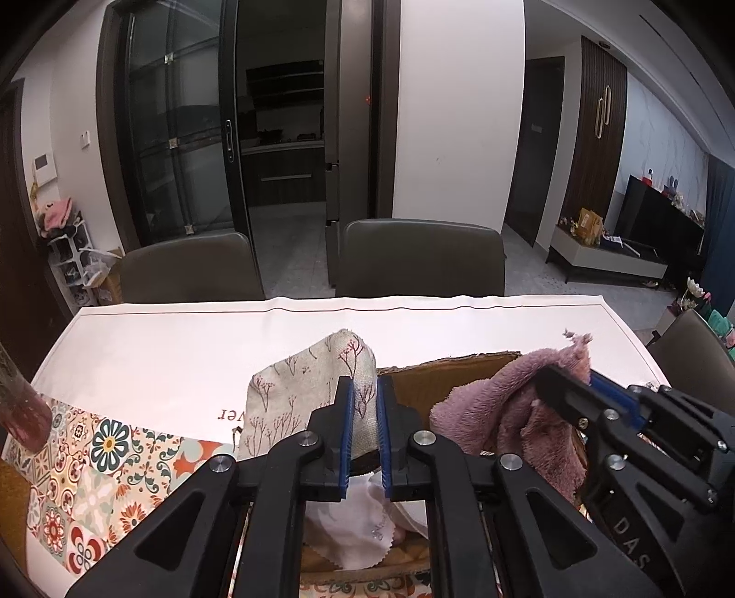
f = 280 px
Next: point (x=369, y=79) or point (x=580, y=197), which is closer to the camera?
Point (x=369, y=79), by the look of it.
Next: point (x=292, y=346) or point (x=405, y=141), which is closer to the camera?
Point (x=292, y=346), by the look of it.
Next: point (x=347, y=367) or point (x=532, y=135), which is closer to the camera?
Point (x=347, y=367), by the look of it.
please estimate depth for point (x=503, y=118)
Depth: 0.952 m.
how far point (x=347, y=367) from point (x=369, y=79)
roughly 1.421 m
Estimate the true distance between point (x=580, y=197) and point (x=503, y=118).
Looks like 1.636 m.
